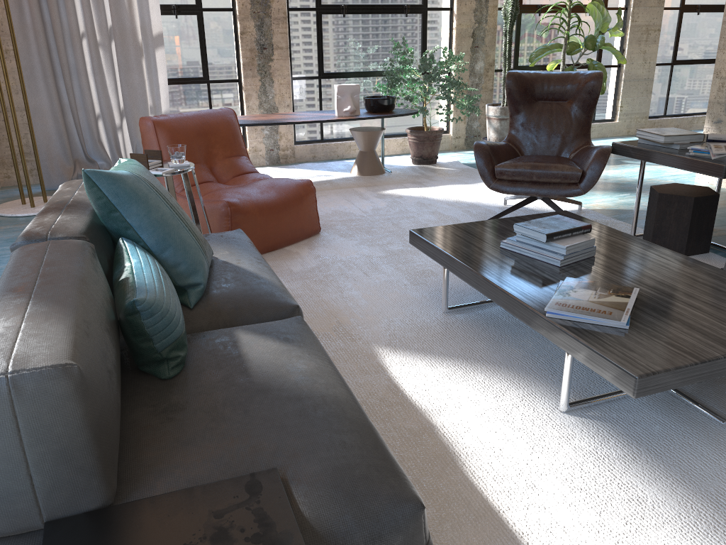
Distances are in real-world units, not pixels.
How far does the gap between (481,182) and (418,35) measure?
209cm

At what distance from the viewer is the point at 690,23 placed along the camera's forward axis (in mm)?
7580

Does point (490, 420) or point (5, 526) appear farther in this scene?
point (490, 420)

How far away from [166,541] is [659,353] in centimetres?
142

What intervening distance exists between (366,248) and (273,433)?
94.9 inches

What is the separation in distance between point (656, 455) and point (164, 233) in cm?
165

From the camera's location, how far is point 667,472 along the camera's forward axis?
180 centimetres

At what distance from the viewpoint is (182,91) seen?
585 cm

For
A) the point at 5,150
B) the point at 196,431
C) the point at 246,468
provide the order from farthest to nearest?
the point at 5,150 → the point at 196,431 → the point at 246,468

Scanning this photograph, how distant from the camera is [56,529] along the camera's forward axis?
3.60 feet

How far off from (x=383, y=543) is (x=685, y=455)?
3.80 ft

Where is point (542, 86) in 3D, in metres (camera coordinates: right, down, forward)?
(1.24, -1.29, 4.37)

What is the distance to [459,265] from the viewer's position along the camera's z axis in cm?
257

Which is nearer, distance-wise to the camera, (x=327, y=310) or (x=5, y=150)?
(x=327, y=310)

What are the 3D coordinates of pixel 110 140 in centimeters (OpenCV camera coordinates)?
(-216, -113, 539)

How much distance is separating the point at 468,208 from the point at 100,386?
368cm

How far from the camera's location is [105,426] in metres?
1.17

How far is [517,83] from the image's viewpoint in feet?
14.3

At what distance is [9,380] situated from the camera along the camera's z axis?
3.36 feet

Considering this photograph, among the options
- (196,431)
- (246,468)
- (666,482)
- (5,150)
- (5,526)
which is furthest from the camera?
(5,150)

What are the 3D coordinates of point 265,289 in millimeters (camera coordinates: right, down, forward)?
(-335, 60, 2161)

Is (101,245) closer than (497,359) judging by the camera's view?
Yes

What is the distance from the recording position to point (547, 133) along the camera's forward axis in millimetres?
4359
